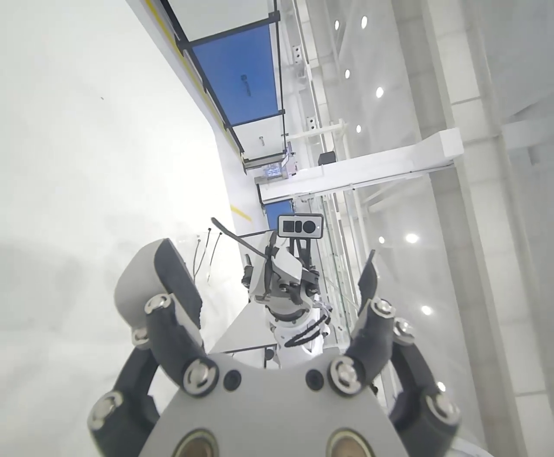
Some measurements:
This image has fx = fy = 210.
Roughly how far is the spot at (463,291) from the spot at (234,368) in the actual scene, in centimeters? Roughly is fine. 387 cm
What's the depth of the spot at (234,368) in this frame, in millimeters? 62 mm
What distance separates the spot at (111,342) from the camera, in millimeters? 179 mm
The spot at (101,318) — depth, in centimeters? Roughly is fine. 18 cm
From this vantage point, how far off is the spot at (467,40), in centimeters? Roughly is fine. 219 cm
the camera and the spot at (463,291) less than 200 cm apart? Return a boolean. false
